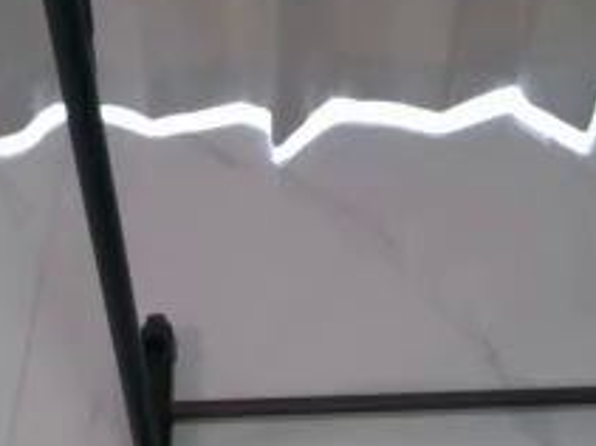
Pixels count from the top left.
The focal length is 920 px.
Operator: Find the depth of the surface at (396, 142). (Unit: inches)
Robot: Around 52.1 in.
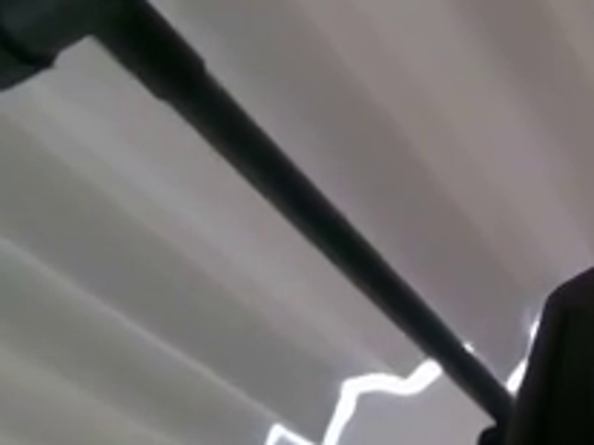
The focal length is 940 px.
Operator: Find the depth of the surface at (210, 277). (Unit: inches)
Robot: Around 56.3 in.
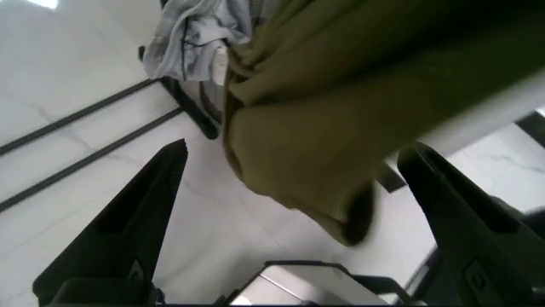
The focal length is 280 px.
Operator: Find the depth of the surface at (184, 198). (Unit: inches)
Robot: Around 30.4 in.
